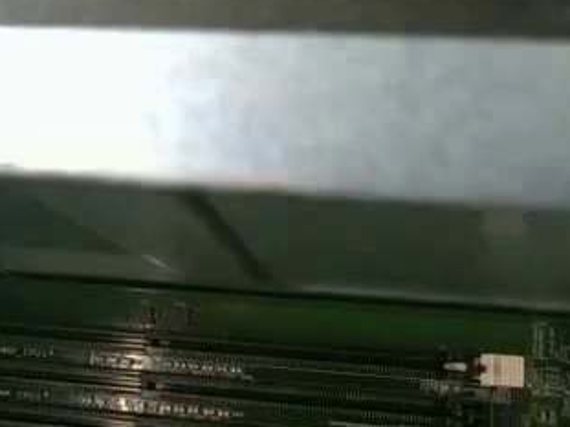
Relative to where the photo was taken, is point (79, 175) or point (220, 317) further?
point (220, 317)

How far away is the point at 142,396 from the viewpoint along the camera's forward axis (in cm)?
17.6

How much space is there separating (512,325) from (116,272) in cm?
9.7

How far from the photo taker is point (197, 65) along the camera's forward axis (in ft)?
0.101

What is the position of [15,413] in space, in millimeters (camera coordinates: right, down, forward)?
(-67, 50, 178)

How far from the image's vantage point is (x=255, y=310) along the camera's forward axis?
179 millimetres

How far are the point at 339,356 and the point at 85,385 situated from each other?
63mm

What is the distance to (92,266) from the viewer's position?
0.181m

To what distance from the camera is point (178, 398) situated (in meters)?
0.175

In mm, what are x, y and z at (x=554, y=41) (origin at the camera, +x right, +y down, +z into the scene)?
(11, -7, 30)

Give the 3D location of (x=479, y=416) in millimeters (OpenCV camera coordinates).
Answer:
(42, 44, 158)

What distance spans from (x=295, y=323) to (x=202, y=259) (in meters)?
0.039

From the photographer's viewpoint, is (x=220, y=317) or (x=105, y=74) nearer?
(x=105, y=74)

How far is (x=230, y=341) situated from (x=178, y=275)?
0.020 meters

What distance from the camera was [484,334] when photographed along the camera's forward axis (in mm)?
173

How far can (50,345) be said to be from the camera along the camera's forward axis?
181mm

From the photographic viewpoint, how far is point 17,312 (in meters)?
0.184

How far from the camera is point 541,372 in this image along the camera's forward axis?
0.562 ft

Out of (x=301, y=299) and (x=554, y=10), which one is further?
(x=301, y=299)
